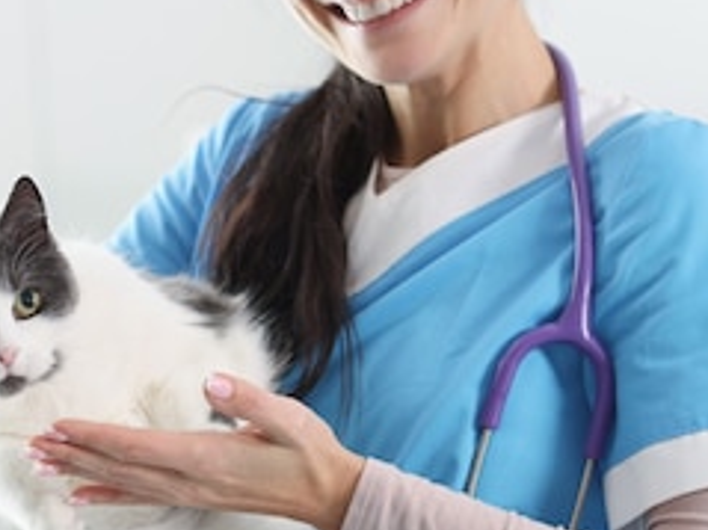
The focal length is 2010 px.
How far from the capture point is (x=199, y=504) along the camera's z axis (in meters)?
0.99

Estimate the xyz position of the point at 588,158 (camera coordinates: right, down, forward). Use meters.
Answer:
(0.14, -0.06, 1.21)

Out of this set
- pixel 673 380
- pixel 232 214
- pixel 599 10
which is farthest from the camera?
pixel 599 10

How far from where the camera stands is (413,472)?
114 centimetres

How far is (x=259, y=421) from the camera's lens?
38.9 inches

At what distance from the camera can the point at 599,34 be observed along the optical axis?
9.97ft

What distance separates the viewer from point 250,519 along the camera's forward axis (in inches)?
47.5

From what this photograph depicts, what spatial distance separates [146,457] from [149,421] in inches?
9.2

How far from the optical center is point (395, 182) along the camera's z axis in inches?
50.3

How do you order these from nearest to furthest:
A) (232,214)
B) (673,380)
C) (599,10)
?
(673,380)
(232,214)
(599,10)

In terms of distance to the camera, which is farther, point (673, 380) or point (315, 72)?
point (315, 72)

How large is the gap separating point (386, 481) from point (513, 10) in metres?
0.39

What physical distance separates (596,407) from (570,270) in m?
0.08

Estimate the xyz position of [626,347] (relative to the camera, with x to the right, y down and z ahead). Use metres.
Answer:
(0.15, 0.05, 1.14)

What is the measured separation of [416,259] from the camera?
1.23 metres

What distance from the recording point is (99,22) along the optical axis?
9.23 feet

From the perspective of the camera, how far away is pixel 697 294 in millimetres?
1118

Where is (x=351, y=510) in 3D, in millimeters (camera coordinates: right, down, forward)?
(-2, 122, 999)

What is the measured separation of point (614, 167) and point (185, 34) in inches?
71.9

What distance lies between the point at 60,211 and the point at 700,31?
94 centimetres

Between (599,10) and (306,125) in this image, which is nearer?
(306,125)

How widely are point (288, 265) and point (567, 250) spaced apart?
0.57 feet
